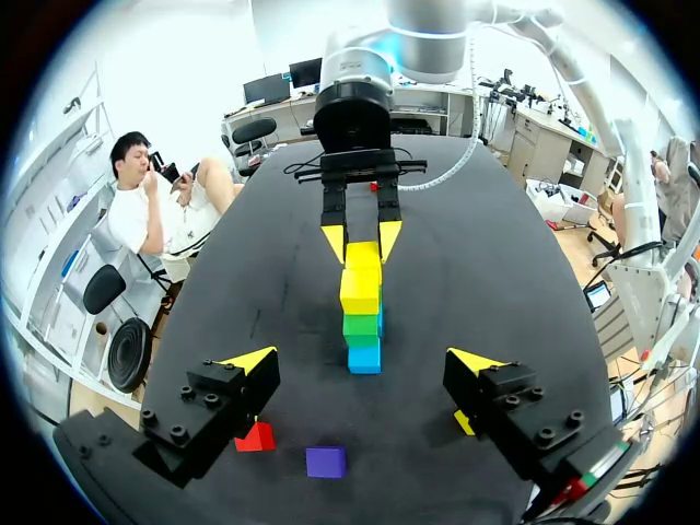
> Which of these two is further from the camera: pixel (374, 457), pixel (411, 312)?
Pixel (411, 312) is farther.
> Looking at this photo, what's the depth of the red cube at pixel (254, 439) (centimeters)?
Its depth is about 15.6 cm.
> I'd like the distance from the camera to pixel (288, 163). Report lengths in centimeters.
Close to 57.0 cm.
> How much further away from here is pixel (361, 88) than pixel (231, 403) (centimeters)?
Close to 9.3 cm.
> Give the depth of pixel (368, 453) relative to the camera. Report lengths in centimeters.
About 17.0 cm.
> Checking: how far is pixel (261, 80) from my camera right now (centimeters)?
It's 202.7 cm away.
